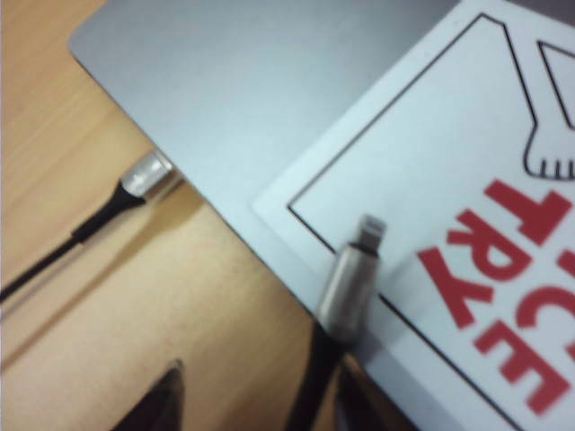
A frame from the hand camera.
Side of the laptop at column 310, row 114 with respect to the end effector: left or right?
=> Right, no doubt.
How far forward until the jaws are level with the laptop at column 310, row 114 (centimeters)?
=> 5.4 cm.
